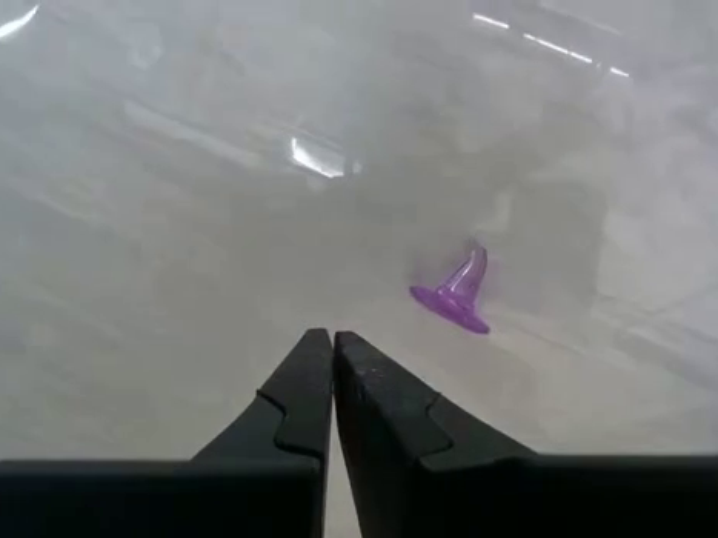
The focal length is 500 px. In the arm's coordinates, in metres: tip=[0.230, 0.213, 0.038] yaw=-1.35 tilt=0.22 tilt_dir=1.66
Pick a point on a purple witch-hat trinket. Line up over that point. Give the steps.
Purple witch-hat trinket: pixel (458, 292)
Spot straight below the gripper: (356, 299)
Gap right in the image ~ 0.028 m
Gap up in the image ~ 0.004 m
Image right, in the arm's axes = (cos(yaw), sin(yaw)) = (cos(-1.35), sin(-1.35)) = (0.219, -0.976)
Image up, in the arm's axes = (-sin(yaw), cos(yaw)) = (0.976, 0.219)
Move = gap right * image right + gap up * image up = 0.028 * (0.219, -0.976) + 0.004 * (0.976, 0.219) = (0.010, -0.026) m
New position = tip + move = (0.230, 0.213) + (0.010, -0.026) = (0.240, 0.187) m
Length of the move = sqrt(0.010**2 + (-0.026)**2) = 0.028 m
Already lined up (within 0.02 m)? 0.028 >= 0.02, so no
